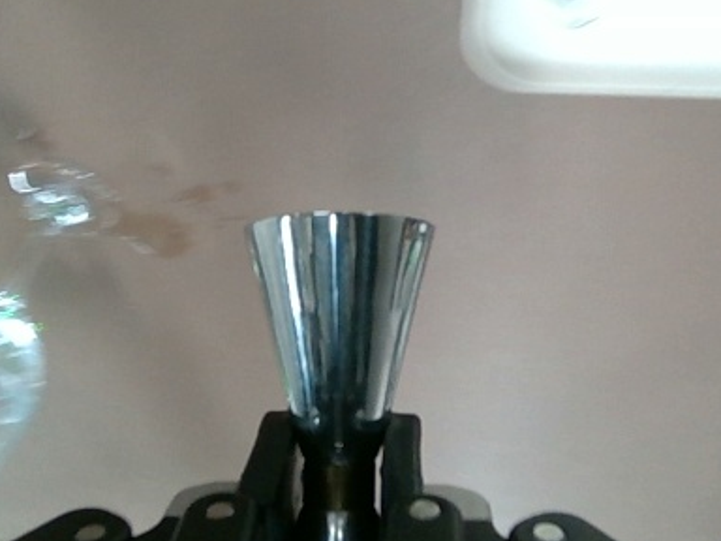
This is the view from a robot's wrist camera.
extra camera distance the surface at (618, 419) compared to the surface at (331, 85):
239 mm
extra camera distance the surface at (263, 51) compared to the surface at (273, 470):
234 mm
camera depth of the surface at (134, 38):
375 mm
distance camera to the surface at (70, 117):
423 mm
